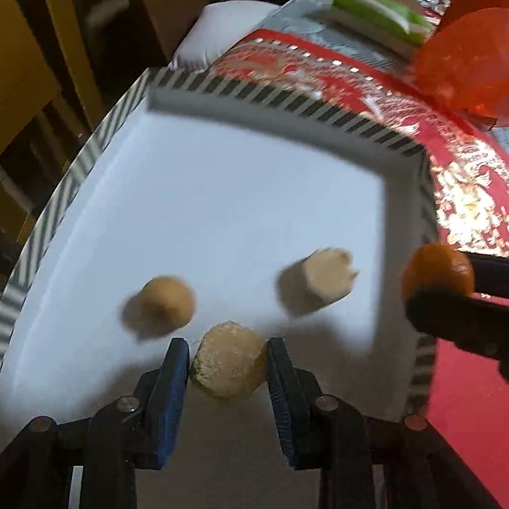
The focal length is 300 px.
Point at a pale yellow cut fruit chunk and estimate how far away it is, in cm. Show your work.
Position in the image: (228, 364)
Opposite edges: (217, 396), (247, 327)
Span in pixels = √((247 - 217)² + (396 - 327)²) = 75 px
True span ≈ 3.0 cm
Depth = focal length · true span / span in pixels = 300 · 3.0 / 75 = 12.0 cm
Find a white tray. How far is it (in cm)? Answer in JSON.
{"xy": [220, 182], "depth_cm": 19.2}
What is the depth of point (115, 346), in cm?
15.3
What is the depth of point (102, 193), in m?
0.185
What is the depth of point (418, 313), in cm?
9.6
